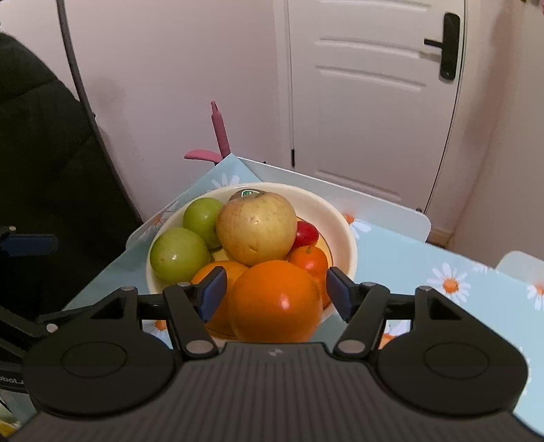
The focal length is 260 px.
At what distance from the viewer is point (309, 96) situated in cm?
112.0

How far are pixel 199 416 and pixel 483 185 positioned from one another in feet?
3.749

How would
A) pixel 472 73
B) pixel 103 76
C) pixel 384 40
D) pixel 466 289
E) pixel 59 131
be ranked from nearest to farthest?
1. pixel 466 289
2. pixel 59 131
3. pixel 103 76
4. pixel 472 73
5. pixel 384 40

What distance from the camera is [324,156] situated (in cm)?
129.5

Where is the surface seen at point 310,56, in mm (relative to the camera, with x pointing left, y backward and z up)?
(-171, -981, 737)

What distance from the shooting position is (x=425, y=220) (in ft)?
0.814

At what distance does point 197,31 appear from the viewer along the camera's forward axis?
0.658m

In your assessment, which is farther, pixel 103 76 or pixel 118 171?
pixel 118 171

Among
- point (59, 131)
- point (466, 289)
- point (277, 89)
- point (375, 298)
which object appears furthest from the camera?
point (277, 89)

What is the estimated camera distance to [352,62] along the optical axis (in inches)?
35.54

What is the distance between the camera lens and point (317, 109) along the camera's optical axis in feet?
3.745

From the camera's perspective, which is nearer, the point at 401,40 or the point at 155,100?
the point at 155,100

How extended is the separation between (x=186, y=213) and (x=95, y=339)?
0.684ft

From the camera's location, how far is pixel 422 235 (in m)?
0.258

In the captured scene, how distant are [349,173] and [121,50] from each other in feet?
3.735

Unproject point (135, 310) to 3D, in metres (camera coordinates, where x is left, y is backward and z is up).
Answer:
(0.044, -0.071, -0.029)

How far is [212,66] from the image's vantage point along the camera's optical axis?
30.91 inches

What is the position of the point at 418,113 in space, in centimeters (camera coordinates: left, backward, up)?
(-60.8, -88.0, 43.7)

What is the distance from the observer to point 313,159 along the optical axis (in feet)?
4.407

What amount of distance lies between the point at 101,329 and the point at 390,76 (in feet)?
3.725

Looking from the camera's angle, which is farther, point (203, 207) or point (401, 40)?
point (401, 40)

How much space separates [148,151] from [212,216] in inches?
23.87

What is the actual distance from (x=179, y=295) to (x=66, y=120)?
523 mm
